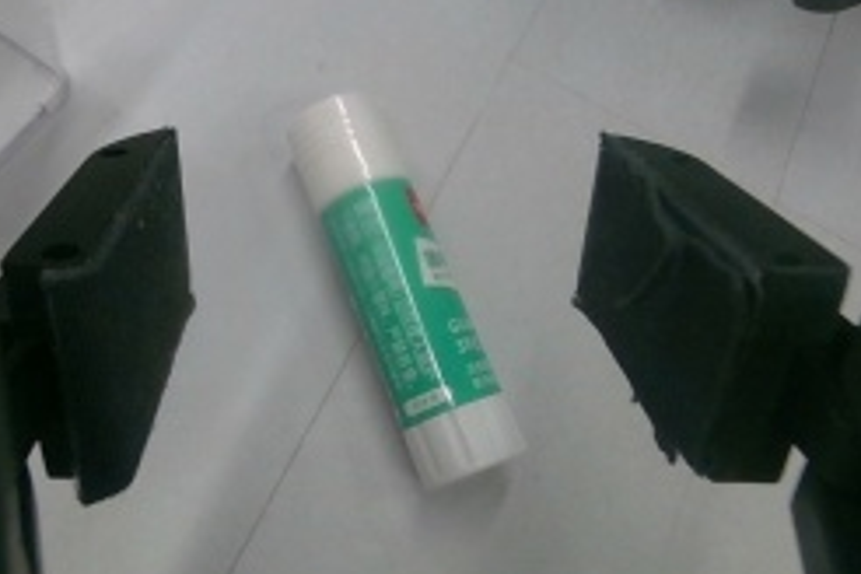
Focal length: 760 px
Input: At which pixel can you see the glue stick, and how far away, in cm?
Output: (400, 285), 17.5 centimetres
